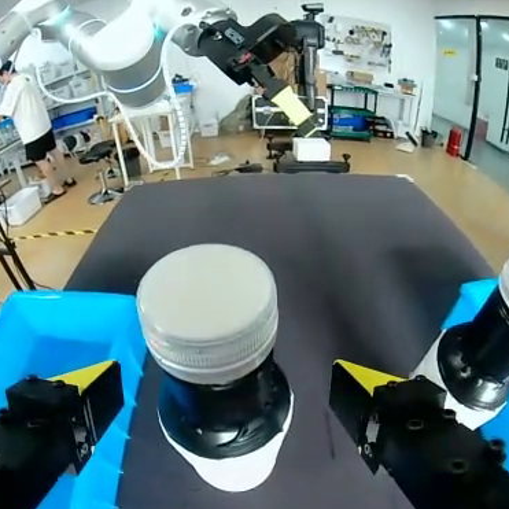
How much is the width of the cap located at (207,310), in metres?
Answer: About 0.037 m
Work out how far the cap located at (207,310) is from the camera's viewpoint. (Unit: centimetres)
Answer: About 7.3 cm
